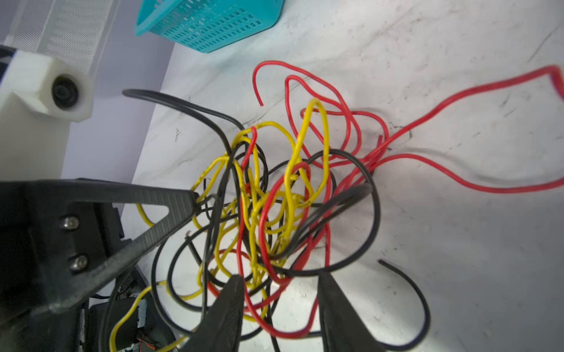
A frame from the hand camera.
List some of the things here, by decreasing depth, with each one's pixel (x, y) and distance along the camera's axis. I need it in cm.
teal plastic basket: [203, 26]; 27.7 cm
red wire: [373, 159]; 14.9 cm
black wire: [425, 329]; 11.6 cm

